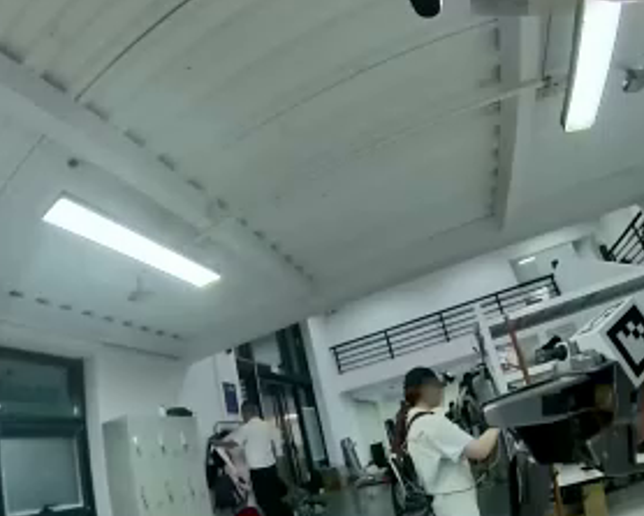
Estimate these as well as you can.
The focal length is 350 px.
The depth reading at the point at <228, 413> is 440 centimetres.
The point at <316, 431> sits 558 centimetres from the camera.
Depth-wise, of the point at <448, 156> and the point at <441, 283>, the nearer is the point at <448, 156>.
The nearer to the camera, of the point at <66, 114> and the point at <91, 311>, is the point at <66, 114>.
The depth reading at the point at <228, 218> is 235 centimetres.
